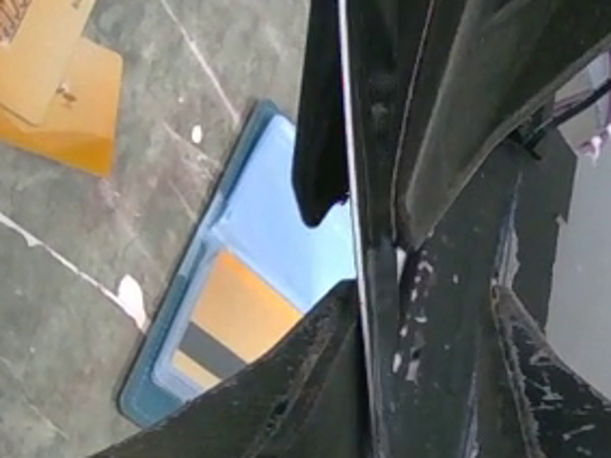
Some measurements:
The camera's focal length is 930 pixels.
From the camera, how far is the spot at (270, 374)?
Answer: 10.3 cm.
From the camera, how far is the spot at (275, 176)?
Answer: 41.8 cm.
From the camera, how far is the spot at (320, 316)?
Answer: 12.3 cm.
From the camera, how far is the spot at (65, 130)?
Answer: 35.7 cm.
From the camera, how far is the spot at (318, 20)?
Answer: 14.6 cm.
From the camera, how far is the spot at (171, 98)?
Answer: 39.9 cm.
